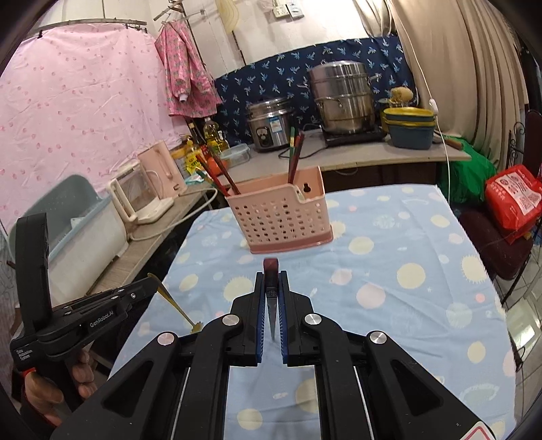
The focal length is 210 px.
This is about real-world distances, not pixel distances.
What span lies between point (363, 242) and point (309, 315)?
354 millimetres

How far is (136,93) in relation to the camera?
2.606 feet

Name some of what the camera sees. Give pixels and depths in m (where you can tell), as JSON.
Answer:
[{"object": "gold spoon", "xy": [176, 306]}, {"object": "pink caddy", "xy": [281, 217], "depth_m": 0.401}]

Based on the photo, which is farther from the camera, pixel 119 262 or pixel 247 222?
pixel 119 262

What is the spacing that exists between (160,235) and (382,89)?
1.239 meters

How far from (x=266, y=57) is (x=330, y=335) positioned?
1335 mm

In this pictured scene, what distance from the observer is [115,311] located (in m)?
0.108

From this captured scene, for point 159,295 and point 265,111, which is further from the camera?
point 265,111

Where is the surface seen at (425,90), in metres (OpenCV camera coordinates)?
(0.788, -0.707, 0.681)

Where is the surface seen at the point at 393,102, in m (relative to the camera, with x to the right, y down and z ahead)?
(0.583, -0.601, 0.753)

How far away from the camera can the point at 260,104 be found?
89.0 centimetres

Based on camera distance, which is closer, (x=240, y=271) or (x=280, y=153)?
(x=240, y=271)

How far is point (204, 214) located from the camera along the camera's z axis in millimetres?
702

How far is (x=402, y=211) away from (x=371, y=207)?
0.081 meters

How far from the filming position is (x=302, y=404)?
190 mm

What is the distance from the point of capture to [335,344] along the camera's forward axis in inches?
2.43

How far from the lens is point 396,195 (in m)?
0.483

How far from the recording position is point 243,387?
22.9cm
